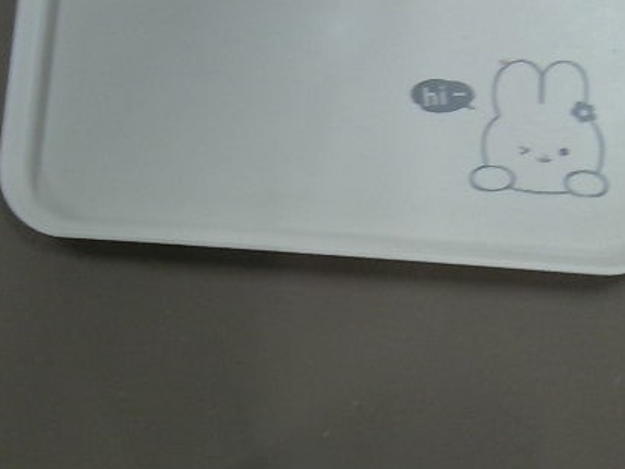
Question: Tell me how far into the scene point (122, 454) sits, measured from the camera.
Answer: 312 mm

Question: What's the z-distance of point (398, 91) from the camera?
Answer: 330 mm

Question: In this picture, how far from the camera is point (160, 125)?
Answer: 334 mm

